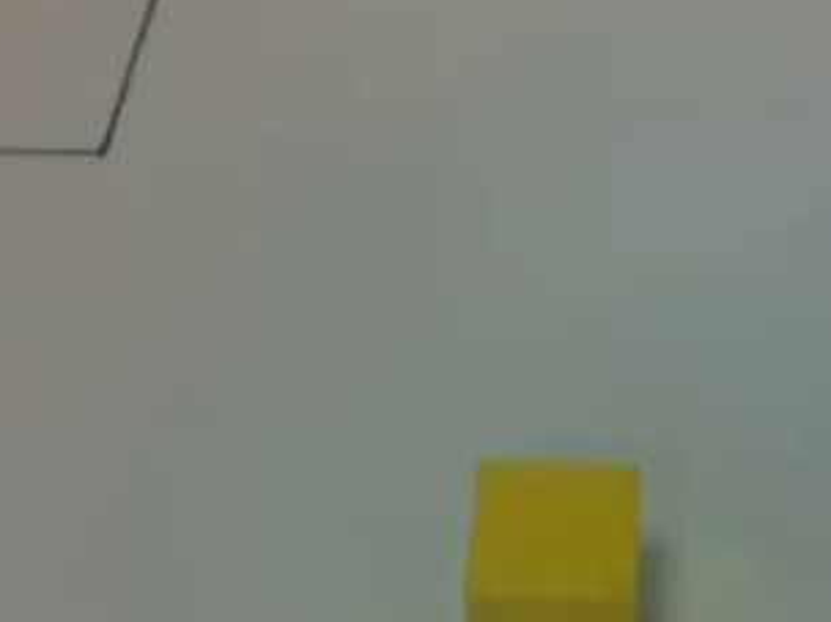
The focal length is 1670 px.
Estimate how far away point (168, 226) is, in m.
0.504
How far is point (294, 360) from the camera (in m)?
0.472
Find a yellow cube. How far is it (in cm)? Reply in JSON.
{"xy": [552, 565], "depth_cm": 38.3}
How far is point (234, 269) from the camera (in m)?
0.493
